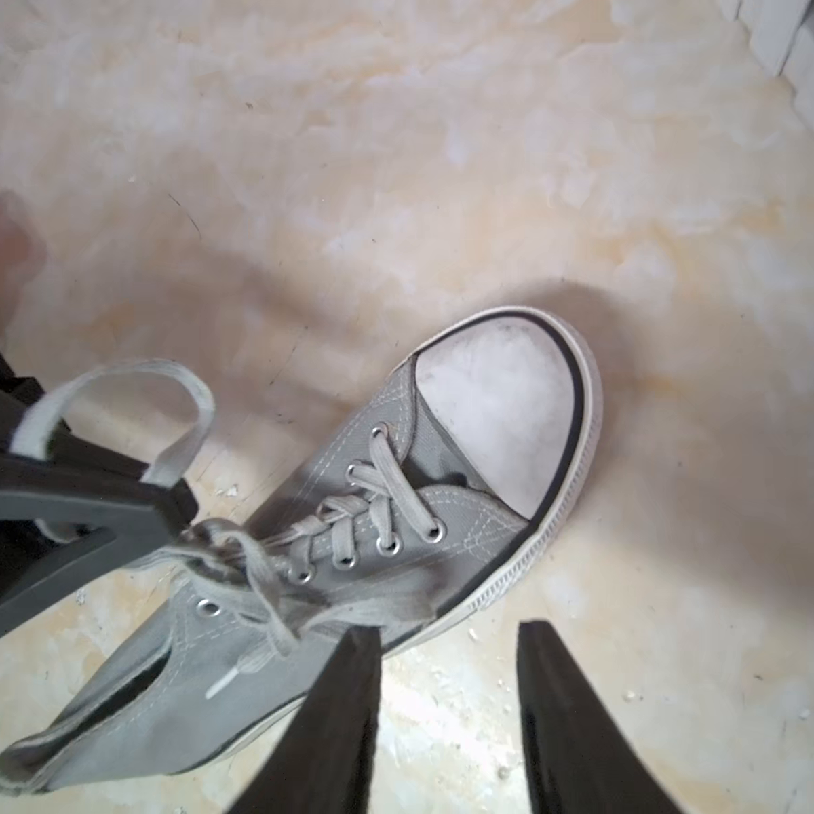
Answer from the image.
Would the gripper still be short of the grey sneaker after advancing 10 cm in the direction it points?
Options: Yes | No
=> No
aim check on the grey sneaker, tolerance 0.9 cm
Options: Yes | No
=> No
